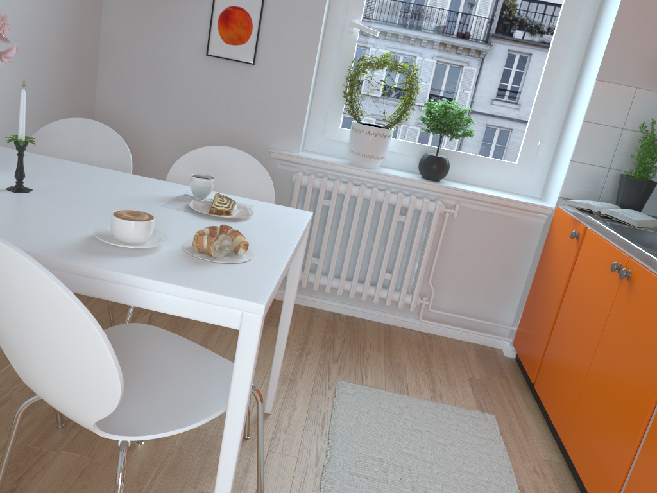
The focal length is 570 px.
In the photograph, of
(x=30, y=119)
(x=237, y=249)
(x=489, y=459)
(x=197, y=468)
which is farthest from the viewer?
(x=30, y=119)

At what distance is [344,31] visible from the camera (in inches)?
113

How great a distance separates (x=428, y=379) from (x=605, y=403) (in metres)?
0.82

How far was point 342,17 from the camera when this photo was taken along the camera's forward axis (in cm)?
288

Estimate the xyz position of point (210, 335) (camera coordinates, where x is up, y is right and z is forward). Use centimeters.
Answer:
(-43, -46, 258)

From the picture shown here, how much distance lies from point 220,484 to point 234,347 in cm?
129

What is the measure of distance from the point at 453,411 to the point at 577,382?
49 cm

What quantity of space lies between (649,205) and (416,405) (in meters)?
1.49

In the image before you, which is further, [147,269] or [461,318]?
[461,318]

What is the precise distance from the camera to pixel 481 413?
2.36 metres

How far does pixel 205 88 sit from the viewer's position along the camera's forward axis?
287 centimetres

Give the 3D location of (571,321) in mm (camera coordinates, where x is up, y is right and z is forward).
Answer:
(-329, 1046, 2288)

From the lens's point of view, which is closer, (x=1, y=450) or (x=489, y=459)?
(x=1, y=450)

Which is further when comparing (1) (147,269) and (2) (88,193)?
(2) (88,193)

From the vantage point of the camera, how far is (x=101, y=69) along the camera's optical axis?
291 cm

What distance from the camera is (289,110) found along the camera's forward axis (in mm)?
2857

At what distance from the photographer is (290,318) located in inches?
77.6

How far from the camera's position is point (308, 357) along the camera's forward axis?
2550mm

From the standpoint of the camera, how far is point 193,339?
8.24 ft

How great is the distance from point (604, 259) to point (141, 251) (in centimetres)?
170

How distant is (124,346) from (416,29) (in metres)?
2.17

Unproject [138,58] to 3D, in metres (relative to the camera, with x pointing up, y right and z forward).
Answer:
(0.92, -0.88, 2.88)

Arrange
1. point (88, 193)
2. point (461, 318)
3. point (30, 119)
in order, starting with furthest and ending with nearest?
point (461, 318) > point (30, 119) > point (88, 193)
